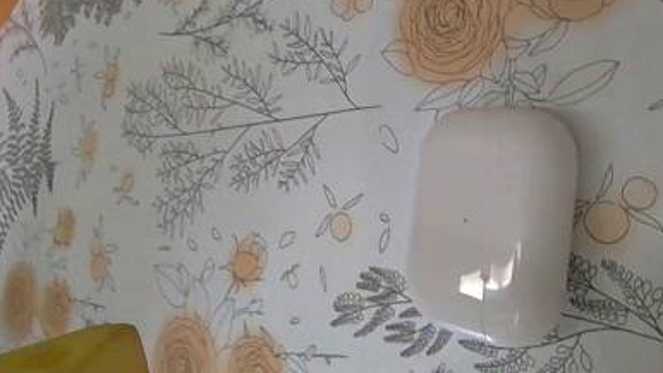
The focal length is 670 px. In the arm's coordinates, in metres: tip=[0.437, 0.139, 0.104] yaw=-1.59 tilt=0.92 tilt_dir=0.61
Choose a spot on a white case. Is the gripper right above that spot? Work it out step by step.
White case: pixel (495, 224)
Going straight down, the gripper lands at: (632, 319)
Gap right in the image: about -0.023 m
Gap up in the image: about 0.024 m
Image right, in the arm's axes = (cos(yaw), sin(yaw)) = (cos(-1.59), sin(-1.59)) = (-0.019, -1.000)
Image up, in the arm's axes = (-sin(yaw), cos(yaw)) = (1.000, -0.019)
Move = gap right * image right + gap up * image up = -0.023 * (-0.019, -1.000) + 0.024 * (1.000, -0.019) = (0.024, 0.023) m
New position = tip + move = (0.437, 0.139) + (0.024, 0.023) = (0.461, 0.162) m
Distance to move = sqrt(0.024^2 + 0.023^2) = 0.033 m
Lined up (within 0.02 m)? 0.033 >= 0.02, so no
